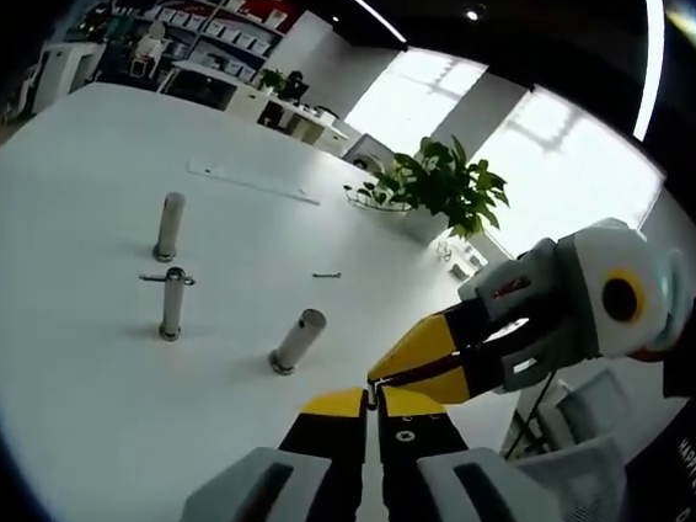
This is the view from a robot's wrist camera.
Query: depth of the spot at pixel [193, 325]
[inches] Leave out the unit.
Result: 7.3
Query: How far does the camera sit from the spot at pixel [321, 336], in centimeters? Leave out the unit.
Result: 26.6
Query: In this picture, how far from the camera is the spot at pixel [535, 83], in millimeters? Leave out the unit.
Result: 1848
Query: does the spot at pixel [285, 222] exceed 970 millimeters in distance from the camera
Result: Nope.
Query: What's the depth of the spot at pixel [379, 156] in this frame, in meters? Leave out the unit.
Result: 2.155
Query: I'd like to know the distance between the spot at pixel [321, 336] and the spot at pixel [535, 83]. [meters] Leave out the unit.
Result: 3.392
